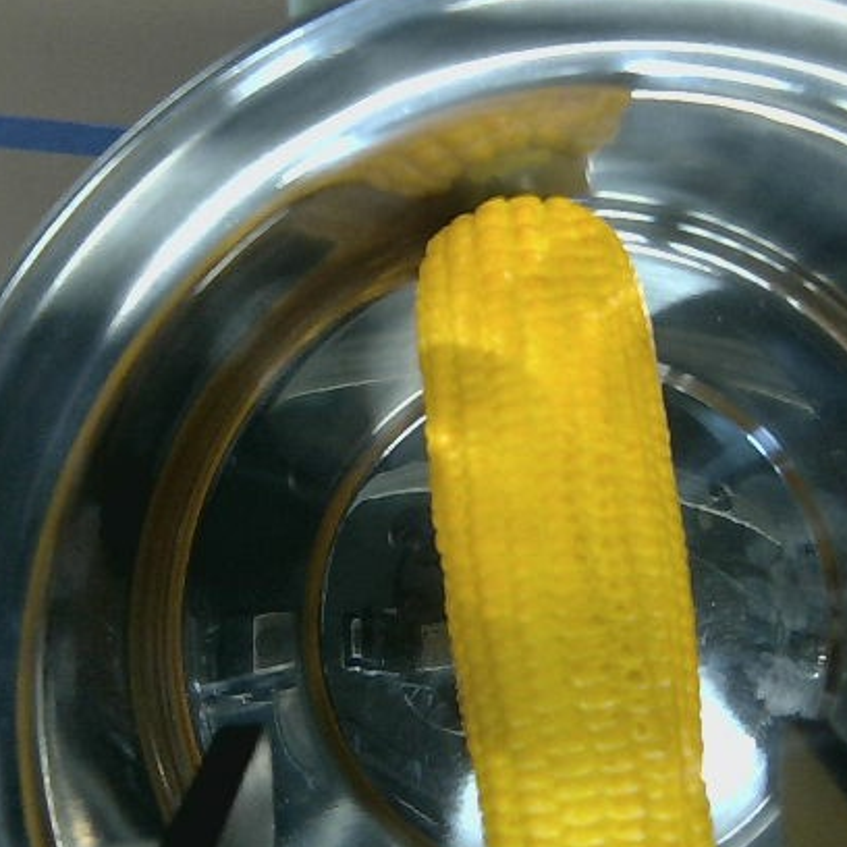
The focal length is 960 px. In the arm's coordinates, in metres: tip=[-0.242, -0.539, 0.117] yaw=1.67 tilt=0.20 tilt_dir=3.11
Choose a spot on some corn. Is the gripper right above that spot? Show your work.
Corn: pixel (551, 468)
Spot straight below the gripper: (505, 720)
Offset right in the picture ≈ 0.009 m
Offset up in the picture ≈ 0.048 m
Picture right, in the arm's axes = (cos(yaw), sin(yaw)) = (cos(1.67), sin(1.67)) = (-0.099, 0.995)
Picture up, in the arm's axes = (-sin(yaw), cos(yaw)) = (-0.995, -0.099)
Move = offset right * picture right + offset up * picture up = 0.009 * (-0.099, 0.995) + 0.048 * (-0.995, -0.099) = (-0.049, 0.004) m
Target = tip + move = (-0.242, -0.539) + (-0.049, 0.004) = (-0.291, -0.535) m
Length of the move = sqrt((-0.049)^2 + 0.004^2) = 0.049 m
Lined up (within 0.02 m)? 0.049 >= 0.02, so no
